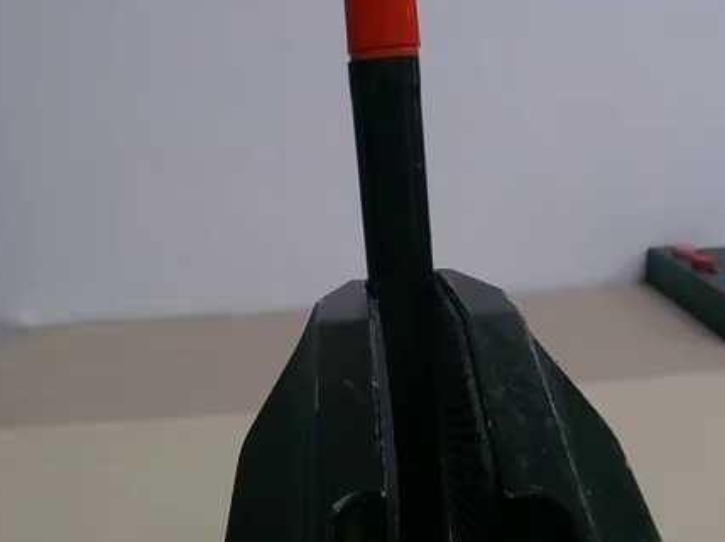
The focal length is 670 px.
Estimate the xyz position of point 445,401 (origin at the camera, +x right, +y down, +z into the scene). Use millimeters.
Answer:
(10, 16, 83)

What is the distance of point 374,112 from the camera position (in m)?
0.088

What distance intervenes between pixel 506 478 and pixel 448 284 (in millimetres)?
35

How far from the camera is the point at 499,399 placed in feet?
0.224

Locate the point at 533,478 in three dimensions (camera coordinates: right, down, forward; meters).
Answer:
(0.015, 0.019, 0.061)

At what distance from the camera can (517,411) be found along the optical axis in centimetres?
6.7

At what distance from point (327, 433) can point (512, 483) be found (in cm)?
1.8

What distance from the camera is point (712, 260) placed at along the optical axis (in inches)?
25.90

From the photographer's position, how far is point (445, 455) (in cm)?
7.8

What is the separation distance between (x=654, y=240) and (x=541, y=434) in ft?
2.453

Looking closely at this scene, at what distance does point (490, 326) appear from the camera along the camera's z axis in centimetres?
7.9

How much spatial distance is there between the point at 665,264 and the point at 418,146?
0.688 m

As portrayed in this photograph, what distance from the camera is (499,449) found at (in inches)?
2.49

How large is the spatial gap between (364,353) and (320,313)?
1.4 cm

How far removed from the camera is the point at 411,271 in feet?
0.298

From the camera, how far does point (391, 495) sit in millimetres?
62

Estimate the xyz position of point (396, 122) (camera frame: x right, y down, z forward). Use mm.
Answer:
(5, -20, 88)

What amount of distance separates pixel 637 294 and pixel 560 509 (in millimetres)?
712
